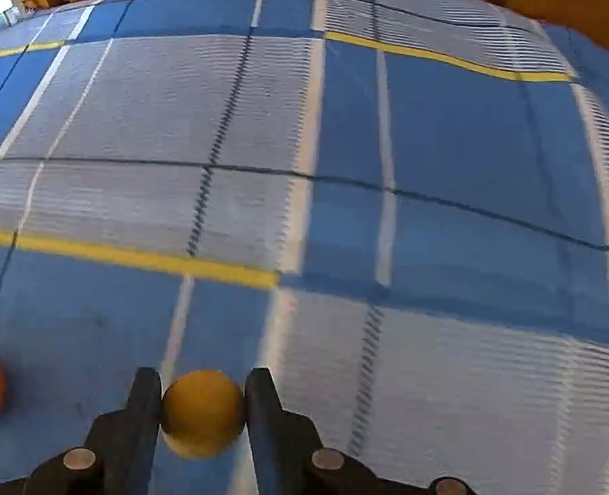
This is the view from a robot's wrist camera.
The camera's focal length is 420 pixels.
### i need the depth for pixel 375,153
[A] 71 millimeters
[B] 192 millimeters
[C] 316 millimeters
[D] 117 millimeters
[B] 192 millimeters

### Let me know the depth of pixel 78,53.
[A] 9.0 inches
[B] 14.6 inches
[A] 9.0 inches

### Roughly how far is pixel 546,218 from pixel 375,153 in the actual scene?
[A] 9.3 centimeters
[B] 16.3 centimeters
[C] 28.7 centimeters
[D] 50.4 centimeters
[A] 9.3 centimeters

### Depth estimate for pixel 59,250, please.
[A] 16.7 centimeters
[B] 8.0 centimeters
[A] 16.7 centimeters

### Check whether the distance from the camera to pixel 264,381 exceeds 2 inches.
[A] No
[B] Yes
[B] Yes

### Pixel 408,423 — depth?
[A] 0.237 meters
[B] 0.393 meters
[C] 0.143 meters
[C] 0.143 meters

